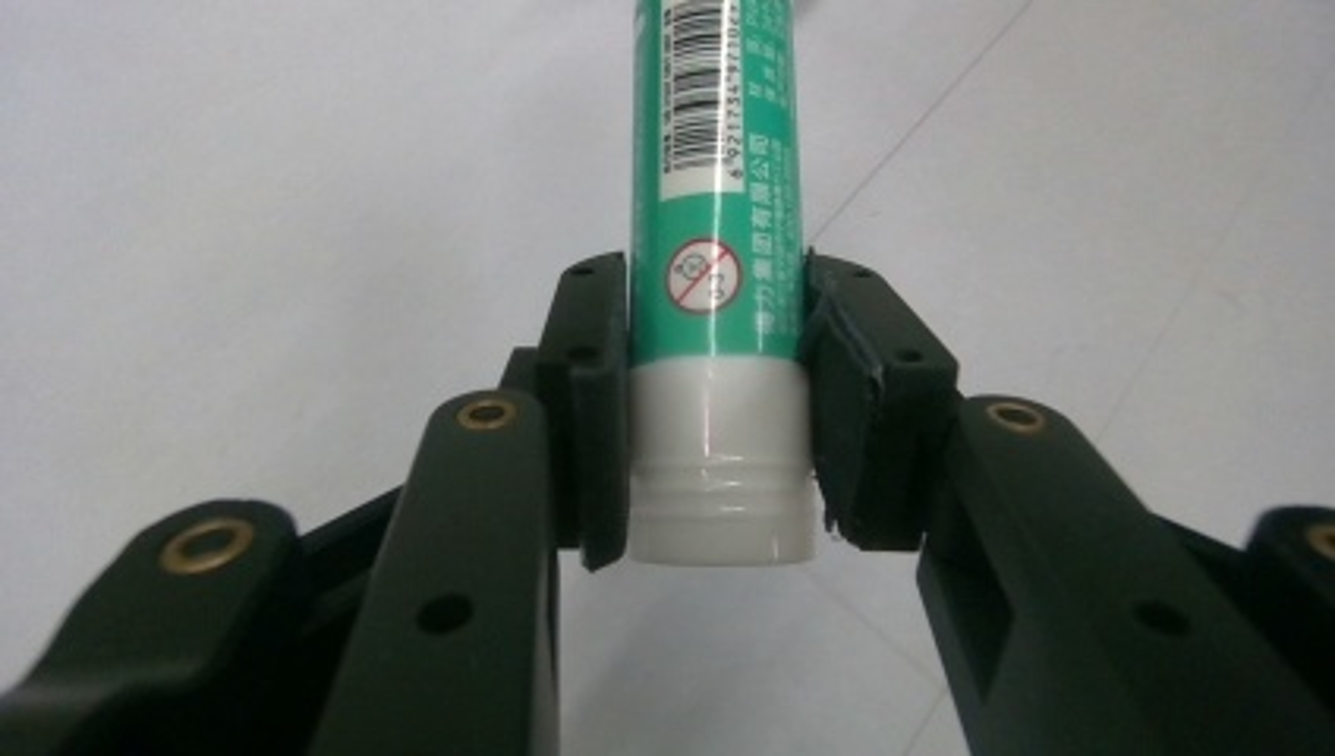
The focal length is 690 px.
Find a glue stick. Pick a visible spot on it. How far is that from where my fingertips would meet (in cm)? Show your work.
Where the fingertips would meet: pixel (697, 348), depth: about 10.8 cm
Glue stick: pixel (719, 439), depth: about 7.7 cm
Forward = object depth - fingertip depth = 7.7 - 10.8 = -3.1 cm
Right of the fingertips: about 0.1 cm
Down from the fingertips: about 1.2 cm
Total distance = sqrt(forward^2 + right^2 + down^2) = sqrt((-3.1)^2 + 0.1^2 + 1.2^2) = 3.3 cm
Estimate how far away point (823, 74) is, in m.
0.214
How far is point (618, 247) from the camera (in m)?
0.188
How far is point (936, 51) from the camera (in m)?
0.221
